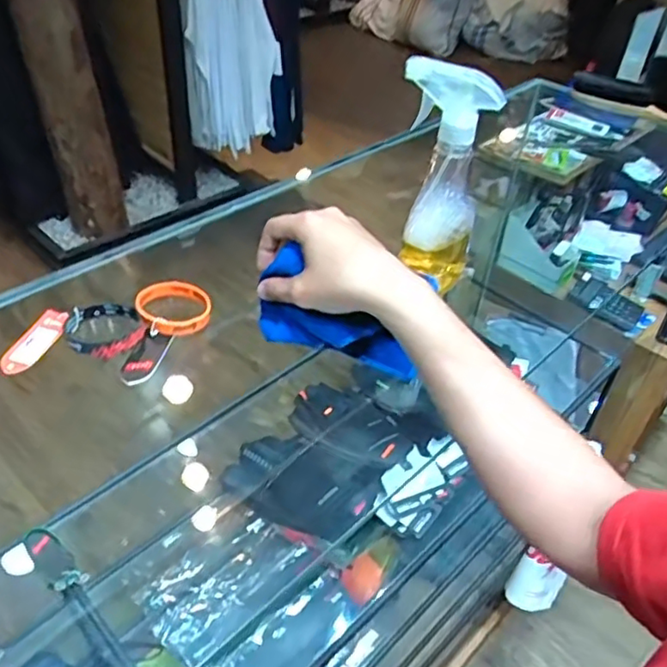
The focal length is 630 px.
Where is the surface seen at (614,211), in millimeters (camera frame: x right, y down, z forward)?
(641, -278, 1429)

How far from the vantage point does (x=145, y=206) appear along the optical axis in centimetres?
280.5

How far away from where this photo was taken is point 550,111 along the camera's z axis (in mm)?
1253

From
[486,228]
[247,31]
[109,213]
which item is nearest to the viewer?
[486,228]

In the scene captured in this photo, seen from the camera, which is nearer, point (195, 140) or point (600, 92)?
point (600, 92)

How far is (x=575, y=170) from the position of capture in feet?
3.913

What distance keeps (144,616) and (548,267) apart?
0.960m

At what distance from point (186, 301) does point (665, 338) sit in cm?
98.4

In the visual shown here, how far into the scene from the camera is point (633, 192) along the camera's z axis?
4.590 ft

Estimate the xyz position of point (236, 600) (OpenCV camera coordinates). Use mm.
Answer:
(-157, 433, 1015)

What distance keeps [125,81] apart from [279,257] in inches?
88.51

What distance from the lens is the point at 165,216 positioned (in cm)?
283.7

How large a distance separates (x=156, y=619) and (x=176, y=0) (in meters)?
1.971

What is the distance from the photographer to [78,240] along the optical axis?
249.9 cm

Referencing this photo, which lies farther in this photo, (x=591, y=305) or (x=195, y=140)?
(x=195, y=140)

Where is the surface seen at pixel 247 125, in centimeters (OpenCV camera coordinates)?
(-35.8, -86.4, 259.3)

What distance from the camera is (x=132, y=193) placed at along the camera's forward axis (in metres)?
2.784

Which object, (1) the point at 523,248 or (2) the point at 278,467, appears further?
(1) the point at 523,248

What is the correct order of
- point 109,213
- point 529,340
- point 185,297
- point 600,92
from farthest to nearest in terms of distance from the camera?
point 109,213
point 529,340
point 600,92
point 185,297

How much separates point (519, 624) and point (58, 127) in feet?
6.984

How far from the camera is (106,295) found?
2.495 meters

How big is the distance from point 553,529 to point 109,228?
2391mm

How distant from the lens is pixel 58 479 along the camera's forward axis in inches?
69.67
